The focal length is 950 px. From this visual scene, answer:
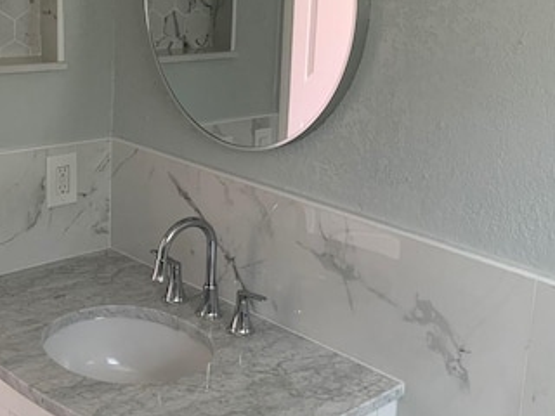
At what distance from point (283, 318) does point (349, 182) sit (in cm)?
34

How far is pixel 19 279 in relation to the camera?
6.99ft

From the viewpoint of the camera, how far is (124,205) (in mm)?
2270

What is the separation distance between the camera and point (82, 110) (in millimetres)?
2199

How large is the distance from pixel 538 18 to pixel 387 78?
1.02ft

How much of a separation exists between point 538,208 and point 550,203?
24 mm

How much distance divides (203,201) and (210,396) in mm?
523

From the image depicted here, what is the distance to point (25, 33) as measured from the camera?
2.09m

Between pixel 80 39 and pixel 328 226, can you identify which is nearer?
pixel 328 226

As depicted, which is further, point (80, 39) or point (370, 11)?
point (80, 39)

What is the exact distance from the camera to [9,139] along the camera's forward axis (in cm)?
209

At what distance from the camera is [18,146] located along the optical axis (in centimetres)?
210

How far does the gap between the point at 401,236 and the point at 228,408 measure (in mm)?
417

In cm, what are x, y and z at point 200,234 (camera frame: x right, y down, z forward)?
(-17, 6, 208)

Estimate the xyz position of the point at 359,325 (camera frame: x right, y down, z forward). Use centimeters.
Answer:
(15, 22, 177)

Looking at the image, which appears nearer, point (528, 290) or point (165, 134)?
point (528, 290)

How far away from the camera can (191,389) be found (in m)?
1.67

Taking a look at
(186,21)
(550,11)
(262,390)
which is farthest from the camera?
(186,21)

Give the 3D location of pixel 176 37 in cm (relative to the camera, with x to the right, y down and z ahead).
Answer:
(-21, -36, 200)

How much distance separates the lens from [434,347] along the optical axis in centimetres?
165

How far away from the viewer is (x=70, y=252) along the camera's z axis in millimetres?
2264

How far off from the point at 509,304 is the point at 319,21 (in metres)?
0.60

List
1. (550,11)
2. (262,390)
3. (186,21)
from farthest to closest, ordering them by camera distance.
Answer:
(186,21), (262,390), (550,11)
